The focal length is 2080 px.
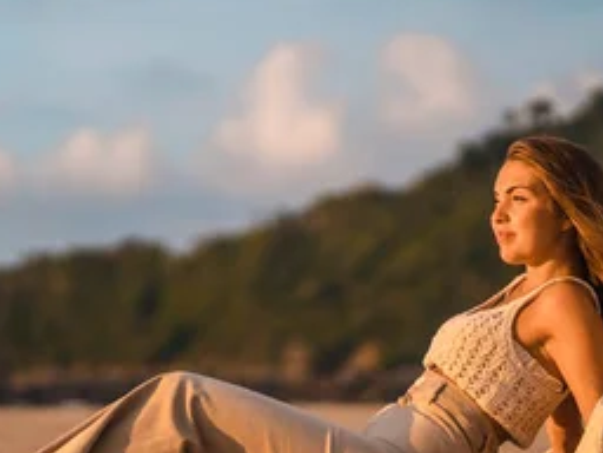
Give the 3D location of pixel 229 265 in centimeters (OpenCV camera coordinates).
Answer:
(-227, 123, 6567)

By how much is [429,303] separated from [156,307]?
11.0 metres

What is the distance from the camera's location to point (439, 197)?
64976 mm

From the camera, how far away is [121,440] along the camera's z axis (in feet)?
22.4

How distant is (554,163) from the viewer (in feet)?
23.5

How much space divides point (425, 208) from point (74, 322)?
11614mm

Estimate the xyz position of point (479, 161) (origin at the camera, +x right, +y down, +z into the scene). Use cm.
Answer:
(568, -207, 6649)

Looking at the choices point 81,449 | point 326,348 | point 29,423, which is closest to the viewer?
point 81,449

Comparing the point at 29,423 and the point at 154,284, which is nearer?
the point at 29,423

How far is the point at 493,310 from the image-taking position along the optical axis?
7218 millimetres

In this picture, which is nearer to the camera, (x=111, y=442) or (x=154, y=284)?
(x=111, y=442)

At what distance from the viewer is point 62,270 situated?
222 feet

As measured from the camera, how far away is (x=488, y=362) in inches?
279

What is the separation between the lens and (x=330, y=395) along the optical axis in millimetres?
38236

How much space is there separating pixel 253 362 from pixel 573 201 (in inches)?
2101

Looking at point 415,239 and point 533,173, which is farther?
point 415,239

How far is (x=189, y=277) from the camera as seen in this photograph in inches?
2615

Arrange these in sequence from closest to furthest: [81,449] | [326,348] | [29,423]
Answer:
[81,449] < [29,423] < [326,348]

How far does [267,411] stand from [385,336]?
168 feet

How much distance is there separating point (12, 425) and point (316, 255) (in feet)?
124

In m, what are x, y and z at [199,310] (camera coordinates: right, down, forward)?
(-3.19, 2.60, 64.67)

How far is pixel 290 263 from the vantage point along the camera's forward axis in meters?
64.5

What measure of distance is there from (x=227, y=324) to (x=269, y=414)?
2199 inches
